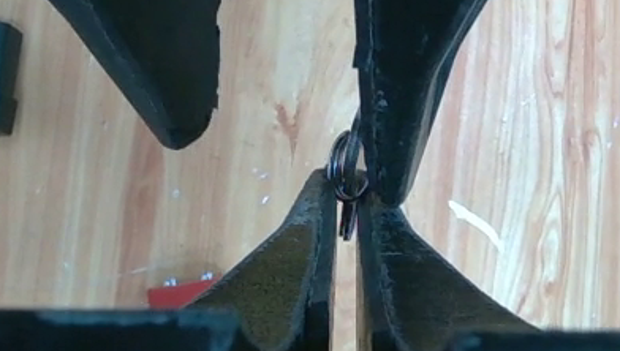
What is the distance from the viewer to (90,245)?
0.317 m

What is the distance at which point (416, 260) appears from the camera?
0.319ft

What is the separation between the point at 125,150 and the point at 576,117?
215mm

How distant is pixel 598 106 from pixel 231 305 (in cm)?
29.1

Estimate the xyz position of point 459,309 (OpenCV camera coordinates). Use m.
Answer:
(0.017, 0.015, 0.080)

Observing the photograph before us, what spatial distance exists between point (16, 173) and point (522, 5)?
0.825 feet

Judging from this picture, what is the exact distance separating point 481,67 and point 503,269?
97mm

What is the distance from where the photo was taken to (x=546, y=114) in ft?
1.067

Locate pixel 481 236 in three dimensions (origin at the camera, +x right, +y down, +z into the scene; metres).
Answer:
(0.081, 0.028, 0.322)

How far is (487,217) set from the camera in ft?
1.056

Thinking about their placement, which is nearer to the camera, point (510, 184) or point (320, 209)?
point (320, 209)

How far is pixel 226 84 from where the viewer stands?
322 mm

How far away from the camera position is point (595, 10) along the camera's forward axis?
329 mm

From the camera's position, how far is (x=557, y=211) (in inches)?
12.72

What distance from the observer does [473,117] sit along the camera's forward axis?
32.4 centimetres

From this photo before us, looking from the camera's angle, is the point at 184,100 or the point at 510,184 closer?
the point at 184,100

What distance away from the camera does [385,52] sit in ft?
0.284

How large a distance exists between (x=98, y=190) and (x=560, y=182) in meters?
0.216

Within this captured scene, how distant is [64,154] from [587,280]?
0.250 meters

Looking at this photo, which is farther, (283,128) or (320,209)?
(283,128)

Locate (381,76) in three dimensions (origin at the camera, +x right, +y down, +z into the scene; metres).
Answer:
(0.010, -0.013, 0.091)
